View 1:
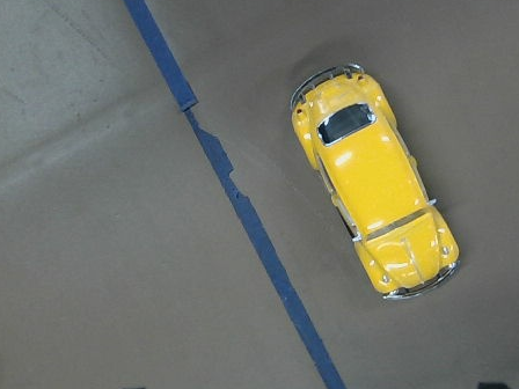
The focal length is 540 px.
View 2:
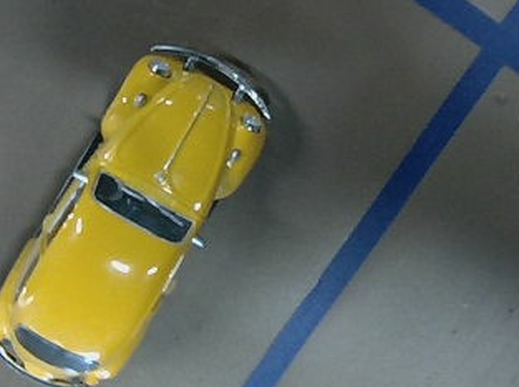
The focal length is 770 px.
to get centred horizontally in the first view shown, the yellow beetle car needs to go left.
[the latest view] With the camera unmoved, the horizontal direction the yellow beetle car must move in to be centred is right.
